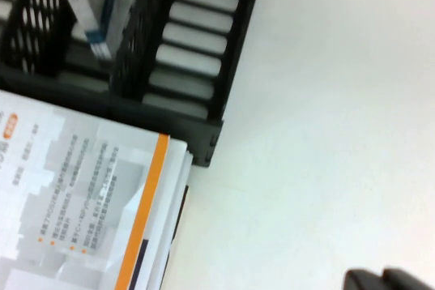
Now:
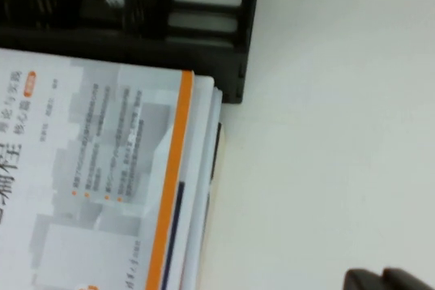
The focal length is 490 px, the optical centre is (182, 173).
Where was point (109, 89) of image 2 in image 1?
[88, 142]
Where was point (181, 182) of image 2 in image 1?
[145, 240]
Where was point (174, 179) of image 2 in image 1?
[139, 237]
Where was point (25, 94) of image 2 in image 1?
[4, 135]
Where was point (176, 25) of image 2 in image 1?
[157, 84]
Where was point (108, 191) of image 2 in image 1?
[74, 242]
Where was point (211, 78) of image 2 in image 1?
[185, 143]
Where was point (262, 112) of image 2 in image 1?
[227, 177]
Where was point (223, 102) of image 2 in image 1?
[193, 165]
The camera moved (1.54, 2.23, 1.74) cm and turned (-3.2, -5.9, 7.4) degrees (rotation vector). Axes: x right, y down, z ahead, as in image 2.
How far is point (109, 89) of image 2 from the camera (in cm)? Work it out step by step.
Match in image 1: (88, 142)
Lens distortion: small
Without the rotation = (88, 142) rotated by (3.2, 5.9, -7.4) degrees = (134, 124)
Parallax in y = 124 − 89 = 35 px
Pixels from centre = 124 − 173 = -49 px
Depth = (focal length × move down − pixels from centre × move ahead) / parallax = (490 × 2.23 − (-49) × 1.74) / 35 = (1092.7 − (-85.26)) / 35 = 1177.96 / 35 = 33.7 cm
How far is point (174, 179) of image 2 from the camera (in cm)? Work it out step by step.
Match in image 1: (139, 237)
Lens distortion: small
Without the rotation = (139, 237) rotated by (3.2, 5.9, -7.4) degrees = (196, 211)
Parallax in y = 211 − 179 = 32 px
Pixels from centre = 211 − 173 = 38 px
Depth = (focal length × move down − pixels from centre × move ahead) / parallax = (490 × 2.23 − 38 × 1.74) / 32 = (1092.7 − 66.12) / 32 = 1026.58 / 32 = 32.1 cm
